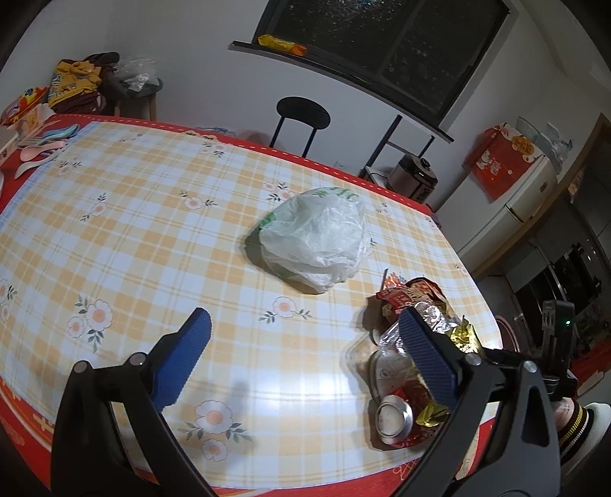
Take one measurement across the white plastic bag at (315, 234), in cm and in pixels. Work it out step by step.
Actual size ≈ 14.0 cm
Opposite edges: (295, 196), (340, 281)
Size in pixels = sqrt((340 - 295)^2 + (281 - 196)^2) = 96 px
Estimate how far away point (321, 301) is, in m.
0.329
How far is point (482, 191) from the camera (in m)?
1.371
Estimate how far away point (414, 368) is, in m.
0.222
